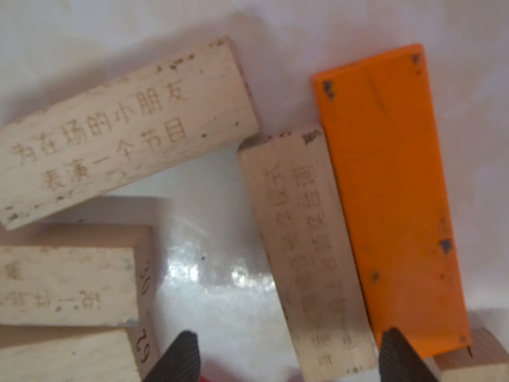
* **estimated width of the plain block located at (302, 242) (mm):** 24
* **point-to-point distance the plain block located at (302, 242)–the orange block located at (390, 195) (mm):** 28
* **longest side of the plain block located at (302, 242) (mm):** 77
